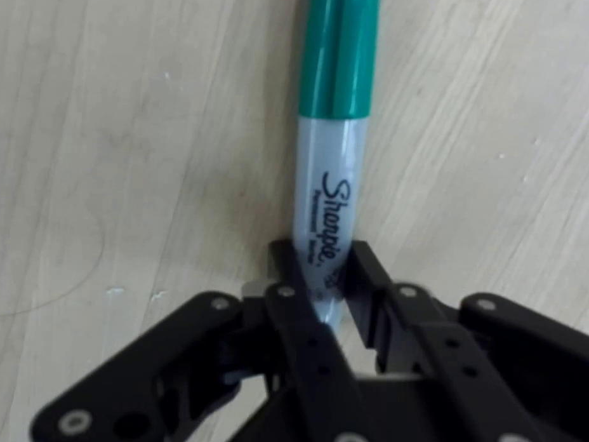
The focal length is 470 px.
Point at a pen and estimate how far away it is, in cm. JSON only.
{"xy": [343, 15], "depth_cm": 12.9}
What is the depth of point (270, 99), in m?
0.150
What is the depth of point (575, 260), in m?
0.180
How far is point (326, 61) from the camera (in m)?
0.133
